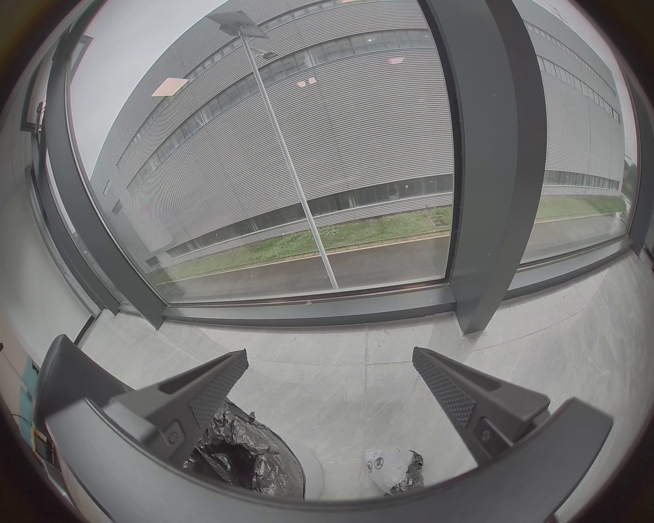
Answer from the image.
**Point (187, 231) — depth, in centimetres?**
The camera is 50.6 centimetres from point (187, 231).

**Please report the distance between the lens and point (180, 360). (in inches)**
21.9 inches.

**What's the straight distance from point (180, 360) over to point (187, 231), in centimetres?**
approx 53.8 centimetres

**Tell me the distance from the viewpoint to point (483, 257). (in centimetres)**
It's about 27.1 centimetres away.

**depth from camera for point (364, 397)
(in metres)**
The depth is 0.346 metres.

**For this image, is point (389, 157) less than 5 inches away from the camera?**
No.

